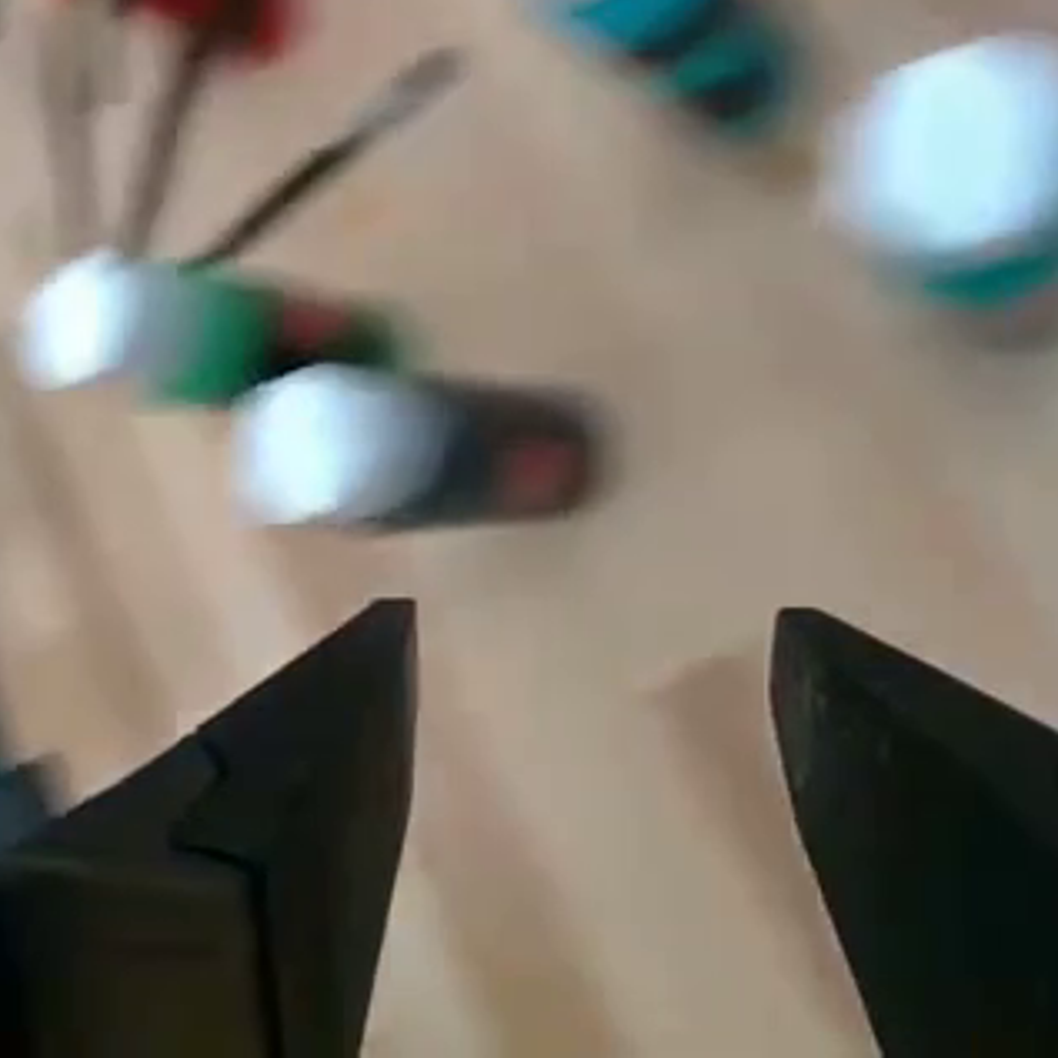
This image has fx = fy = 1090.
Q1. Ignore everything else; how wide is the white cap @ (338, 425), in centimeters?
A1. I'd estimate 3.7 centimeters.

